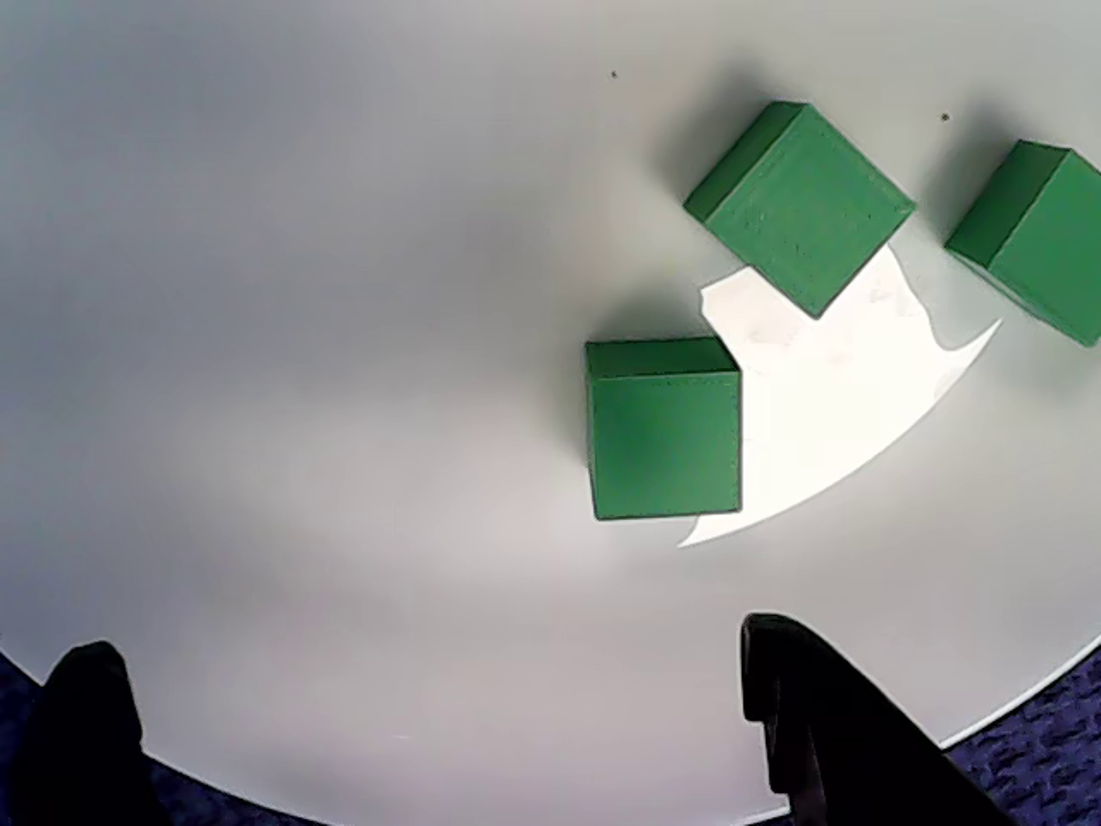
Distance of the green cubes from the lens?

132 mm.

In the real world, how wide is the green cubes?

22 mm.

